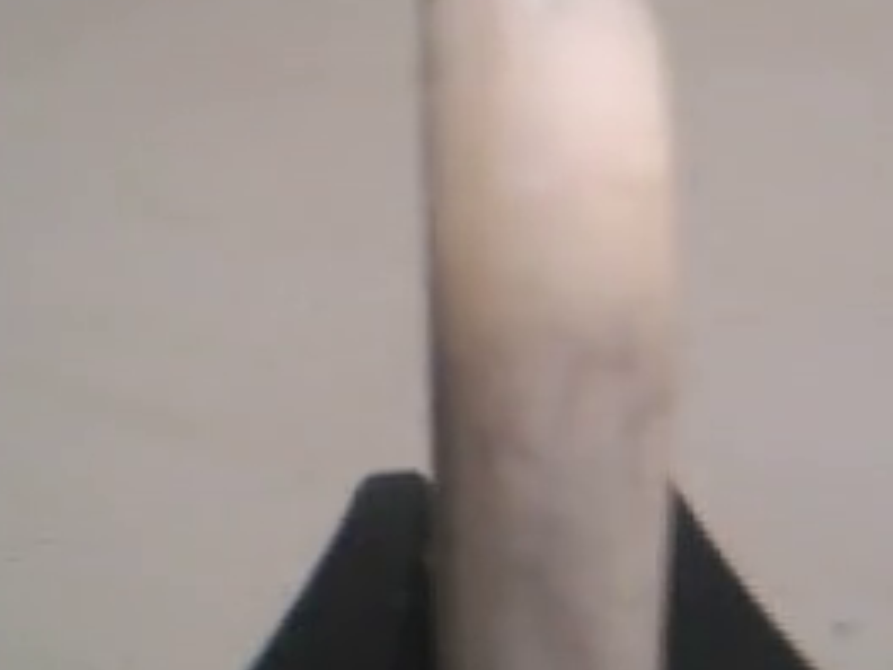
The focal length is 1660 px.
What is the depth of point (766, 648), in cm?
9.0
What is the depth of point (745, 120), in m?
0.455
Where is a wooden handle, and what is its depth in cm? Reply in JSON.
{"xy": [549, 160], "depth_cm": 7.2}
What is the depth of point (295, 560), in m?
0.361
